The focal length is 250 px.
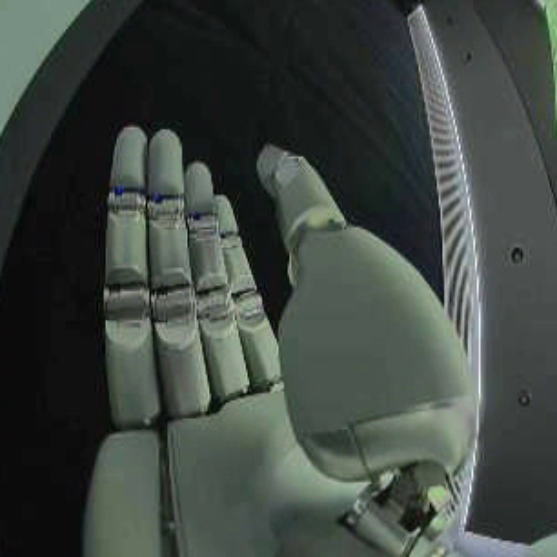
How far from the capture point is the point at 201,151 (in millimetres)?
598

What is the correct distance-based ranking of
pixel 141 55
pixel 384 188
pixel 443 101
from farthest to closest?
pixel 443 101
pixel 384 188
pixel 141 55

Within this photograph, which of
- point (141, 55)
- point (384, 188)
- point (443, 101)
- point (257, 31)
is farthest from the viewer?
point (443, 101)

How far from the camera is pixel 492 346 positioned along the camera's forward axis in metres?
0.994

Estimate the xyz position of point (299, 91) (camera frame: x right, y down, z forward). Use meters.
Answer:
(0.074, -0.555, 0.804)

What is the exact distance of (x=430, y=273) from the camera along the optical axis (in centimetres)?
109.4

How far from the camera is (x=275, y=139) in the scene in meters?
0.718

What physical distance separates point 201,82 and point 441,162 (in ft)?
4.765

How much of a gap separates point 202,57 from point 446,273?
1.364 m

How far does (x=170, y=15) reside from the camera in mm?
562

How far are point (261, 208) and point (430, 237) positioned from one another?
3.207 ft

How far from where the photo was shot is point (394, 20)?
1.508m

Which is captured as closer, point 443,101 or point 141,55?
point 141,55

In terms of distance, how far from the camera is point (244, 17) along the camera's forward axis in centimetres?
71.1

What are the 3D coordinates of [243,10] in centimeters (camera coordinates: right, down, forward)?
(-14.9, -82.0, 71.0)

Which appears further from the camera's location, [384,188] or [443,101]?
[443,101]

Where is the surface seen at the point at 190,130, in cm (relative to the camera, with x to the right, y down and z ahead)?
(-24.1, -31.3, 58.5)

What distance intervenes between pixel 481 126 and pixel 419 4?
1665 mm

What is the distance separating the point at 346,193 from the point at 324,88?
387 mm

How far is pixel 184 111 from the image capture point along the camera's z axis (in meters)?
0.580

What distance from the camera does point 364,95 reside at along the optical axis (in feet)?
3.378

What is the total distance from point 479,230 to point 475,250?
0.337 ft

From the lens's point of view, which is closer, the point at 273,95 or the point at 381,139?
the point at 273,95
